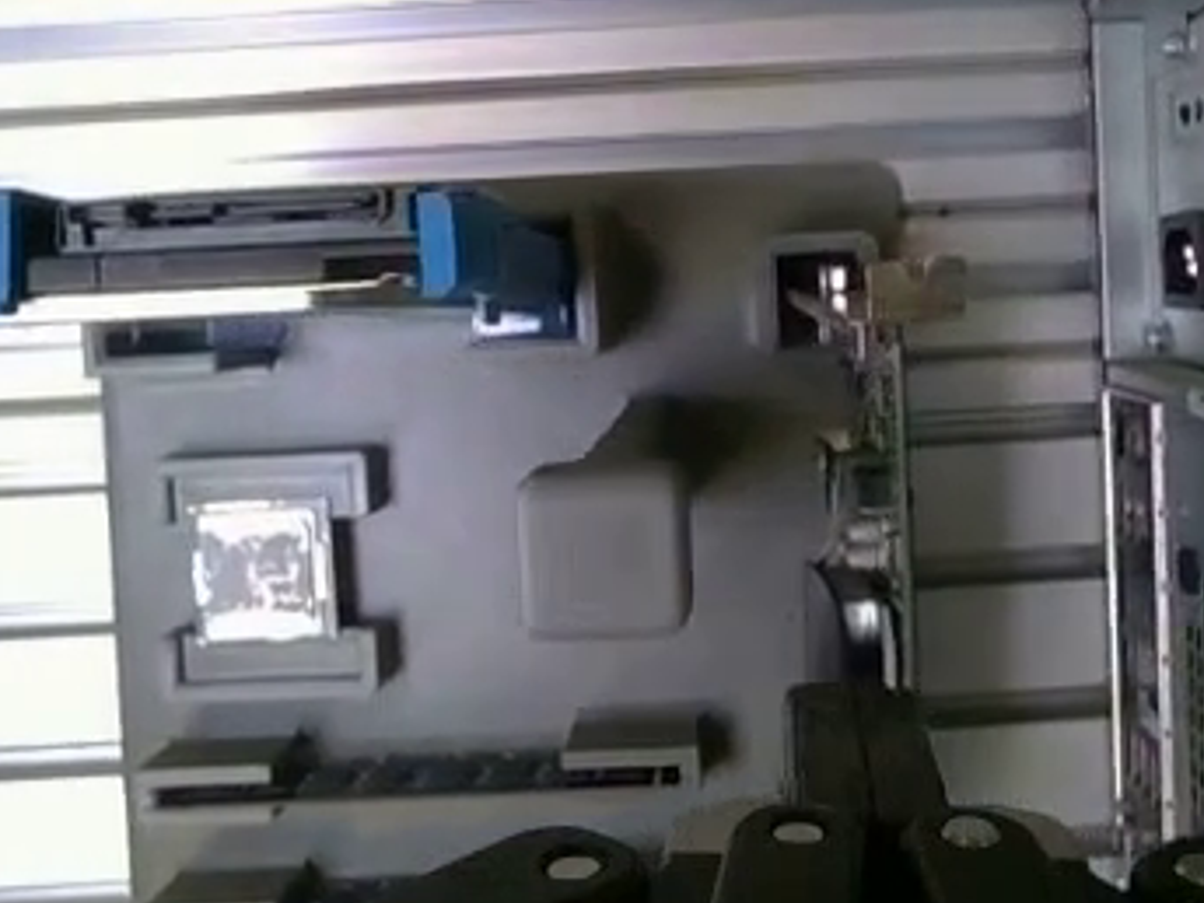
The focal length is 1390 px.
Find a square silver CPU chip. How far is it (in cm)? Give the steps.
Location: (267, 586)
Endpoints: (261, 503), (268, 643)
Apparent span = sqrt((268 - 261)**2 + (643 - 503)**2) = 140 px
Physical span ~ 3.7 cm
Depth = focal length * physical span / apparent span = 1390 * 3.7 / 140 = 36.7 cm
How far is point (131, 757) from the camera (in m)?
0.375
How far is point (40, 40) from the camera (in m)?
0.375
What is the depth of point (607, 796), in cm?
36.1
